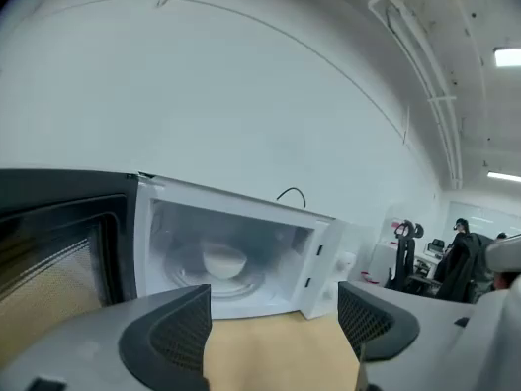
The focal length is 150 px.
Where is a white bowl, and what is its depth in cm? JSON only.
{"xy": [223, 260], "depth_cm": 29.5}
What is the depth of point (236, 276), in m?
0.325
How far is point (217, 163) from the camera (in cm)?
66.4
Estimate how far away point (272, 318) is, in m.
0.283
